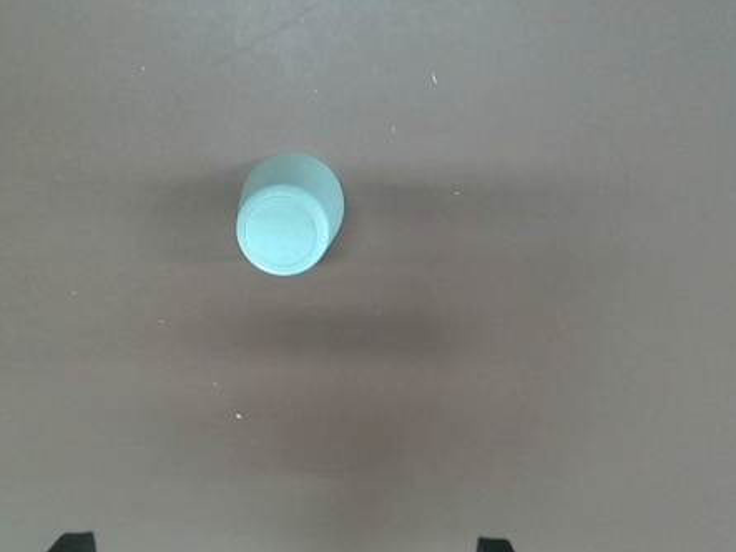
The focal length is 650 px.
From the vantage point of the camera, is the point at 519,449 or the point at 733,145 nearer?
the point at 733,145

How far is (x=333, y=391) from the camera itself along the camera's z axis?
515 mm

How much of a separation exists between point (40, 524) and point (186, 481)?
145 mm

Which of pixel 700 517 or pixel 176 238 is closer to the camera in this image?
pixel 176 238

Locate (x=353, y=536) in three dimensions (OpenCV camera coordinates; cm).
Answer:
(-1.3, 23.2, 55.9)

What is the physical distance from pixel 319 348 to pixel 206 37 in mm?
238

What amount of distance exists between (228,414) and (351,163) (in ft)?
0.742

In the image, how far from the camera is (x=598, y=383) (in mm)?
520

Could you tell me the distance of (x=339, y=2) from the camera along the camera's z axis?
1.415ft

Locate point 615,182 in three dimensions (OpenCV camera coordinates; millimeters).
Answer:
(176, -66, 472)

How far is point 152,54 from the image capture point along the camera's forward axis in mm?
436

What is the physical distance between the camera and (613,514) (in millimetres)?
560

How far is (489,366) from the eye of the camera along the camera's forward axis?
0.513 m

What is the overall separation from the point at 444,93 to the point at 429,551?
38.9cm

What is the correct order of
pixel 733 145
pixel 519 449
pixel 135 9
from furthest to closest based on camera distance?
pixel 519 449 → pixel 733 145 → pixel 135 9

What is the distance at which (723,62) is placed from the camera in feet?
1.477

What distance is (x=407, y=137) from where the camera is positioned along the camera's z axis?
45.9cm

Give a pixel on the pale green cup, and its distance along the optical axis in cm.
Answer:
[288,215], 38.7 cm
